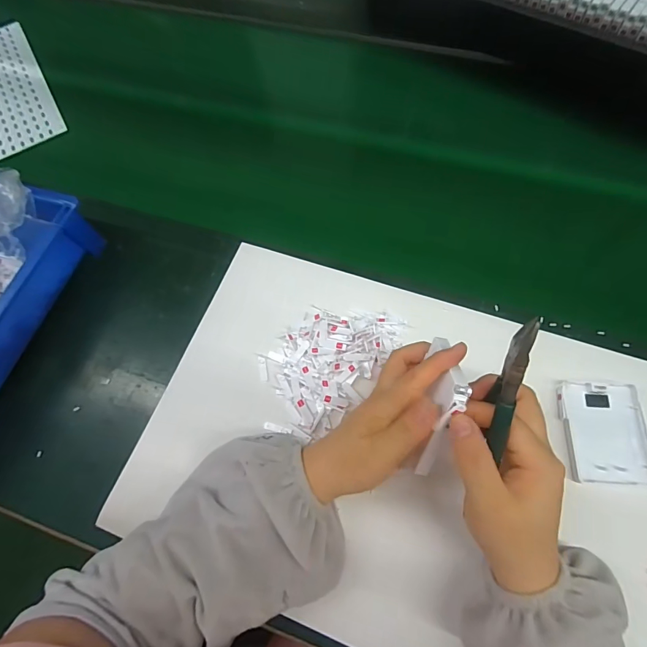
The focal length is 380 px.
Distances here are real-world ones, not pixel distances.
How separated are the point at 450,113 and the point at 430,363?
63.9cm

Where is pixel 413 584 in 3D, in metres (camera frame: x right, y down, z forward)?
(0.076, 0.217, 0.325)

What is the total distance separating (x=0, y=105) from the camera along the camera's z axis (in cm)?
57.1

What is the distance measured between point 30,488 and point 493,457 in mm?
406

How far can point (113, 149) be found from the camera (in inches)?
22.46

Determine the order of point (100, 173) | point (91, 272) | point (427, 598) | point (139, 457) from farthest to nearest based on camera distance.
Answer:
point (100, 173)
point (91, 272)
point (139, 457)
point (427, 598)

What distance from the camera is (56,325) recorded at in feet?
1.393

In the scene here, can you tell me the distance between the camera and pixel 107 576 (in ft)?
0.908

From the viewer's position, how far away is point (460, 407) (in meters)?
0.249

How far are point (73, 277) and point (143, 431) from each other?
19.7 cm

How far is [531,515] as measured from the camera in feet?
0.763

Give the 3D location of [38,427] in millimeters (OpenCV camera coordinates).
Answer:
(-281, 101, 390)

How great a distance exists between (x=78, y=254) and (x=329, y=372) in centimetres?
31.2

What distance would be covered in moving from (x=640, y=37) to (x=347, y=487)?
0.592 meters

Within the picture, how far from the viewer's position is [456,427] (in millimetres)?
249

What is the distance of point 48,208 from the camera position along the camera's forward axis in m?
0.389

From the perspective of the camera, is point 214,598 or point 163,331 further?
point 163,331

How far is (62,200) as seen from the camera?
392 mm

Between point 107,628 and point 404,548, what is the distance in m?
0.221

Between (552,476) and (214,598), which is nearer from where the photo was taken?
(552,476)

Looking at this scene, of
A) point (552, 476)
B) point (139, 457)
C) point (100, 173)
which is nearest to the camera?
point (552, 476)

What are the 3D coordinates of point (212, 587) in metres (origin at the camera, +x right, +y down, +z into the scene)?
(-0.074, 0.179, 0.269)
